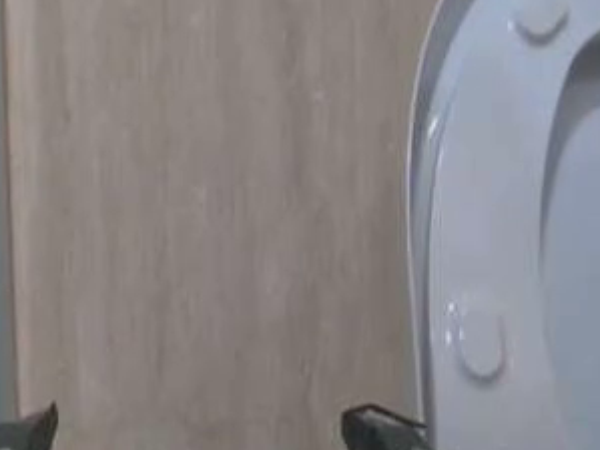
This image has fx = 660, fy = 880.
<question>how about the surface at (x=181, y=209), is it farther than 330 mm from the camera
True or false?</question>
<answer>True.</answer>
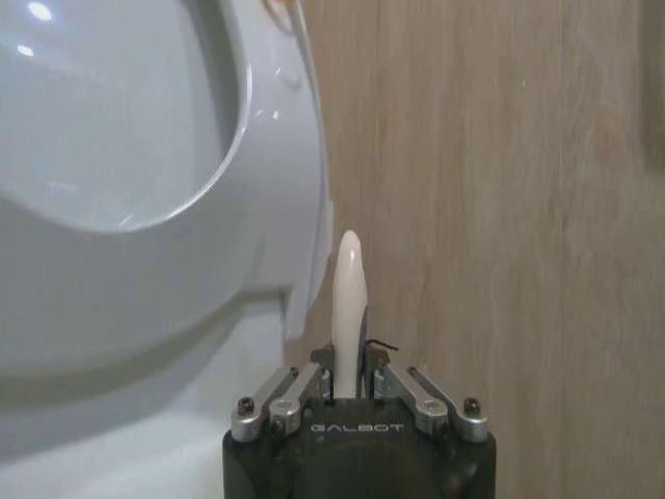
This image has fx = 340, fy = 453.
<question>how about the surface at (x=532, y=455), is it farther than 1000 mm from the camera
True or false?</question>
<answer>False.</answer>
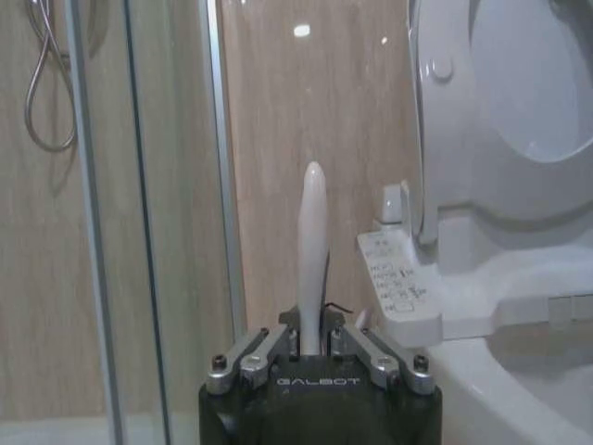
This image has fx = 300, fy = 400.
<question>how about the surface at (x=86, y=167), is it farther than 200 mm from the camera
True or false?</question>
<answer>True.</answer>
